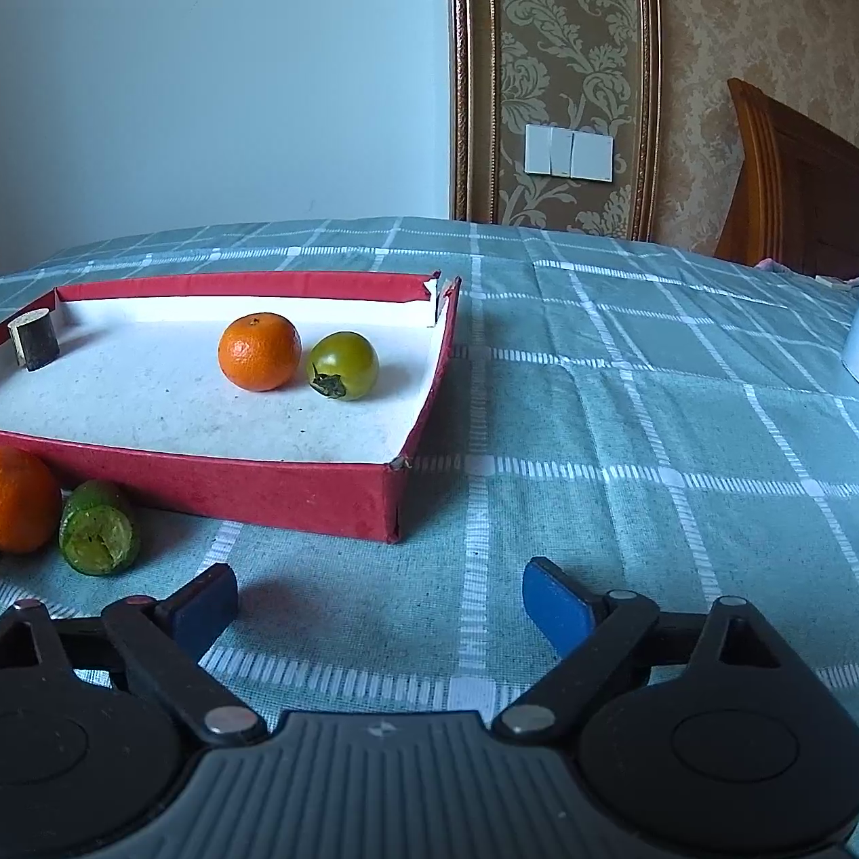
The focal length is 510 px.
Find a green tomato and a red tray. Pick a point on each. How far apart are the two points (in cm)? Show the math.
Green tomato: at (343, 365), depth ≈ 23.0 cm
Red tray: at (249, 483), depth ≈ 16.2 cm
Difference in the image plane ≈ 5.5 cm
Depth difference = 23.0 − 16.2 = 6.8 cm
Straight-line distance = √(difference in the image plane² + depth difference²) = √(5.5² + 6.8²) = 8.7 cm
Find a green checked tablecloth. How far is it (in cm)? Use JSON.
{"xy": [622, 418], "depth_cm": 23.1}
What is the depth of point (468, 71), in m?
0.618
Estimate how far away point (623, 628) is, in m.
0.077
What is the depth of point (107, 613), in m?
0.081
